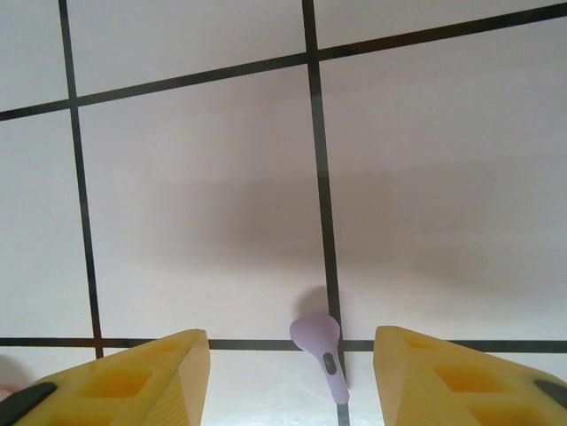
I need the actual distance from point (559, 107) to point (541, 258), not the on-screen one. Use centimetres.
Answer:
4.5 cm
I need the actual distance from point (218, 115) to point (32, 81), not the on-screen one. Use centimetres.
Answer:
8.7 cm
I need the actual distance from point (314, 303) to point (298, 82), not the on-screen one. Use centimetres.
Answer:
7.7 cm
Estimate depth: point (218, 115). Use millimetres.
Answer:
128 mm
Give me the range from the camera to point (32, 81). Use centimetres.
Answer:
14.7 cm
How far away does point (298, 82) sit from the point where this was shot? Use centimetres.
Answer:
12.1 cm
